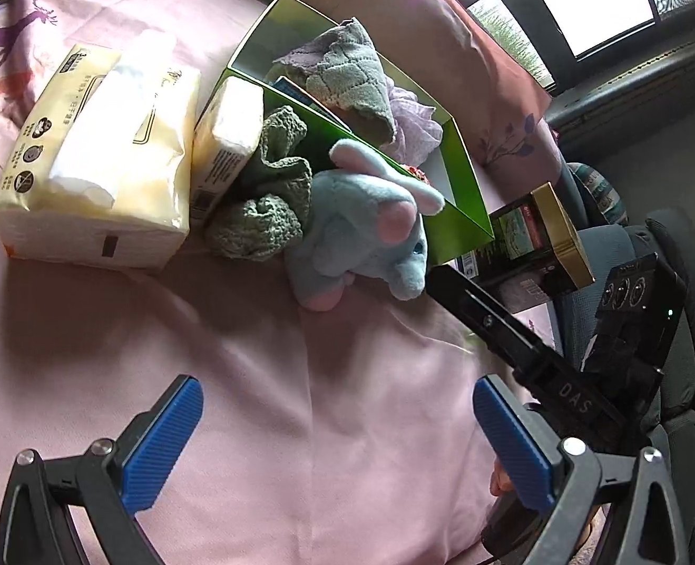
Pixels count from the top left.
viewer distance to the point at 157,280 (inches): 6
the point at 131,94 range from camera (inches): 4
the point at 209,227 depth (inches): 6
